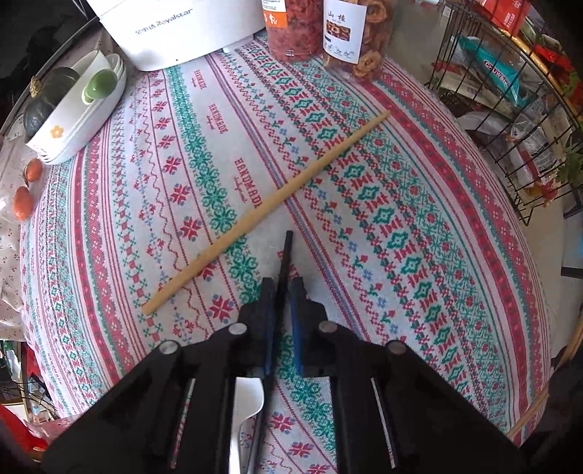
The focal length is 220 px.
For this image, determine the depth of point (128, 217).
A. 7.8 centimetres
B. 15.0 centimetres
B
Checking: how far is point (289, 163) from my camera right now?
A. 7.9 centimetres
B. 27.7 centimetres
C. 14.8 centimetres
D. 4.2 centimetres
C
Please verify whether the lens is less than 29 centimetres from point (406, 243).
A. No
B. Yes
B
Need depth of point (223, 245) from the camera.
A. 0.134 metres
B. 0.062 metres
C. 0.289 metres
A
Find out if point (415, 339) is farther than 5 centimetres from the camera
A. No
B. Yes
B
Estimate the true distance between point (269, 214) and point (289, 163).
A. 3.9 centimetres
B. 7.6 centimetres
A
